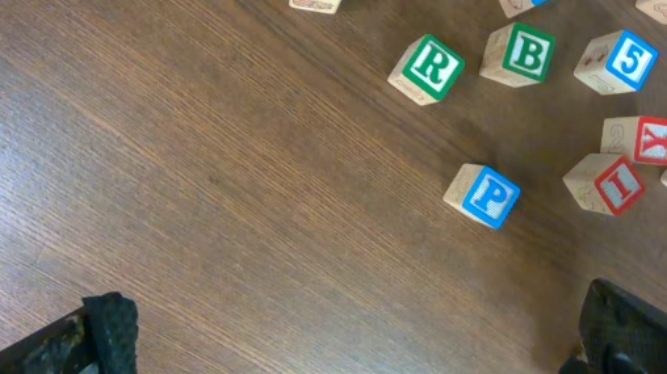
What's the camera depth reading for the green block near x=433, y=66? Answer in a sentence.

It's about 25 cm away.

What's the wooden block near x=615, y=66's width? Tell me briefly.

Around 4 cm, I'd say.

How wide must the gripper open to fit around the green block near x=433, y=66? Answer in a sentence.

It measures about 3 cm.

Guess how far the wooden block near x=615, y=66 is from the lens. Tell me briefly.

Approximately 27 cm.

